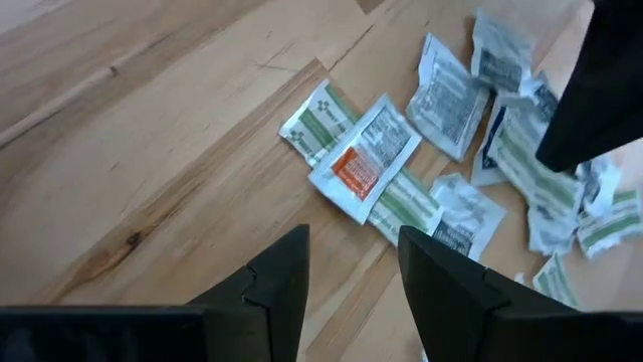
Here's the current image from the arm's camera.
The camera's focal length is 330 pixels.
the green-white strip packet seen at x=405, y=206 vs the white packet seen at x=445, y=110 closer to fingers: The green-white strip packet
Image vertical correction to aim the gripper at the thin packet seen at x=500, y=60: Up
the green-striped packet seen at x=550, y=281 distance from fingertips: 16.6 centimeters
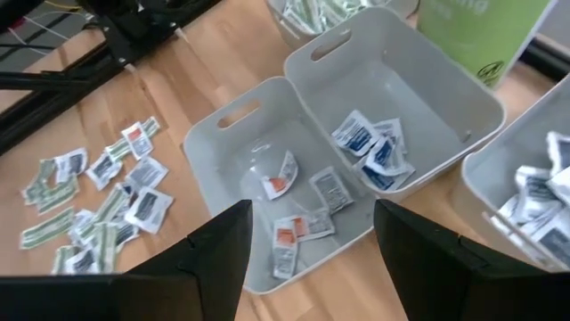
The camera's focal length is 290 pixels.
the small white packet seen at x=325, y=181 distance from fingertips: 22.8 centimeters
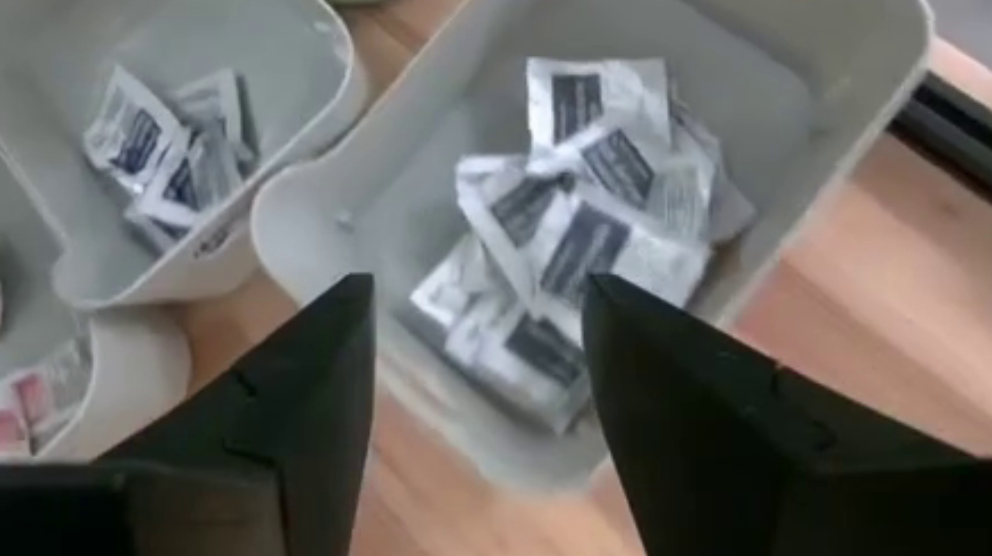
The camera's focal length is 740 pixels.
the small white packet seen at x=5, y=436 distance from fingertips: 30.8 centimeters
